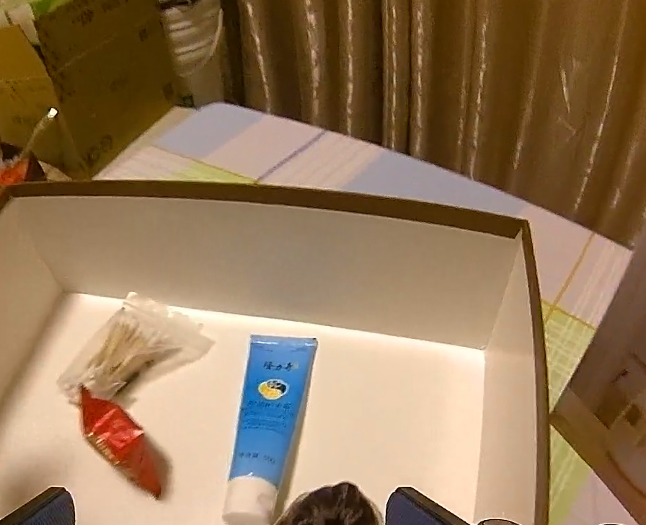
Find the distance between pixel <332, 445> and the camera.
Approx. 312mm.
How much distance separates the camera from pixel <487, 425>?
Approx. 310mm.
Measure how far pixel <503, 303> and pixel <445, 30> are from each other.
Approx. 1137mm.
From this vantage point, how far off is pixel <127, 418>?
Approx. 287mm.
